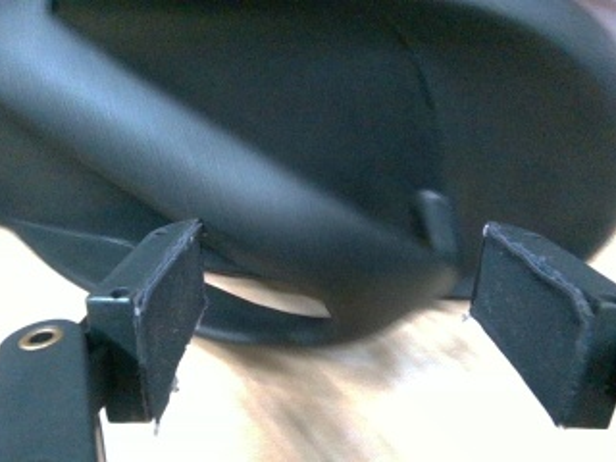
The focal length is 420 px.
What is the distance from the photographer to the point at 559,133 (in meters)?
0.10

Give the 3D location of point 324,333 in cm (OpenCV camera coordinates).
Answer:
(0.6, 3.7, 14.9)

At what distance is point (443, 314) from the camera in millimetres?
164

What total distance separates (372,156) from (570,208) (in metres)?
0.06

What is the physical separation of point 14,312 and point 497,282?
0.17m

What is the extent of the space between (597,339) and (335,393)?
93 mm

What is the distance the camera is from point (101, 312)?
65 mm

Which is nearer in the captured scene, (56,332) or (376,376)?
(56,332)

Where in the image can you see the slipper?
(324, 124)

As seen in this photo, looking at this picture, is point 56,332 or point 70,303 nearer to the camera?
point 56,332

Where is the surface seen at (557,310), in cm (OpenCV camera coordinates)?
(4.4, 1.4, 7.5)

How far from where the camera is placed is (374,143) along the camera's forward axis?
13.4cm

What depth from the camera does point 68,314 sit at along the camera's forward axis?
0.505 ft

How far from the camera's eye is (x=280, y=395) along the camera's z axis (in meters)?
0.14

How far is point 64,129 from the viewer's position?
0.370 ft

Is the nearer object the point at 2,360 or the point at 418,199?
the point at 2,360

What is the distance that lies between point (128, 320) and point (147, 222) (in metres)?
0.10

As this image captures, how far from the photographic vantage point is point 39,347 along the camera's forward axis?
0.06m
